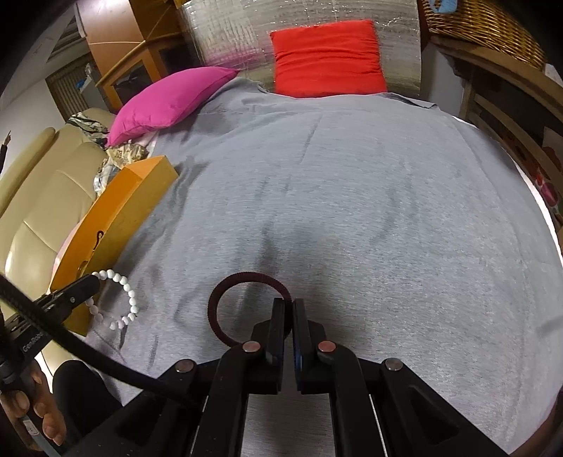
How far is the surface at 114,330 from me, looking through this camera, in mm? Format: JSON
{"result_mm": 220}
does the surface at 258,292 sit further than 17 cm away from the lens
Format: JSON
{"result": true}
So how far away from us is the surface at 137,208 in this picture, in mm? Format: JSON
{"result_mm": 306}
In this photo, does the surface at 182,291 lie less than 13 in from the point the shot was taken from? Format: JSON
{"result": true}
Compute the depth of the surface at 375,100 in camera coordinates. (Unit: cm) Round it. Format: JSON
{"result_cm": 45}
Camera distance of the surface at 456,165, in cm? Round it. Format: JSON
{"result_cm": 25}
